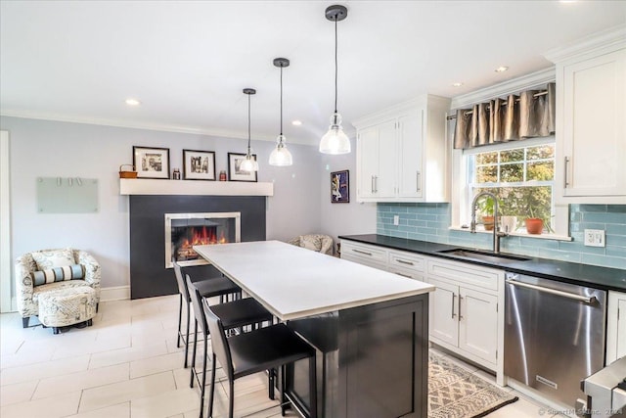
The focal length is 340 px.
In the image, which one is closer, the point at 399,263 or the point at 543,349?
the point at 543,349

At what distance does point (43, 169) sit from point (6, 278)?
136cm

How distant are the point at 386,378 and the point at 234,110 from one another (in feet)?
10.6

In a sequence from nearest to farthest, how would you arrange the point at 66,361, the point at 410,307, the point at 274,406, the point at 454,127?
the point at 410,307 < the point at 274,406 < the point at 66,361 < the point at 454,127

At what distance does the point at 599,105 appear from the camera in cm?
218

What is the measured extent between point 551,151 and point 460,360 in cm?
192

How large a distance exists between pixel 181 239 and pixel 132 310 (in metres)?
1.15

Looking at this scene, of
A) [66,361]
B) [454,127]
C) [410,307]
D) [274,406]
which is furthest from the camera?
[454,127]

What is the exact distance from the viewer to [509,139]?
114 inches

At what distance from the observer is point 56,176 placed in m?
4.20

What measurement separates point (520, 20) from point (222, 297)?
10.9 feet

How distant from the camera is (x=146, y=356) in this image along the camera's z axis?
297 centimetres

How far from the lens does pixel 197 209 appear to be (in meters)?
4.96

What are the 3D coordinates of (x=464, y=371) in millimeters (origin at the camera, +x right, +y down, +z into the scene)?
(1209, 1299, 2703)

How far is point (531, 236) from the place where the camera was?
2.80 metres

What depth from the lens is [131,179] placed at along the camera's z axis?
4.44 meters

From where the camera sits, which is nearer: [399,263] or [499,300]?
[499,300]

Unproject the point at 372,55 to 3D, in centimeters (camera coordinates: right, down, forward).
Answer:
(43, -111, 245)

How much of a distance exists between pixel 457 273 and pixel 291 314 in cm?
184

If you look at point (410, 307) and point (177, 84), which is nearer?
point (410, 307)

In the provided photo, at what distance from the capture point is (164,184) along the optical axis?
465cm

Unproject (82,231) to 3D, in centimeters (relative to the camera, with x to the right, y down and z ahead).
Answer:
(-297, 29, 436)

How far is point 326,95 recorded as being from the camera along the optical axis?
337cm
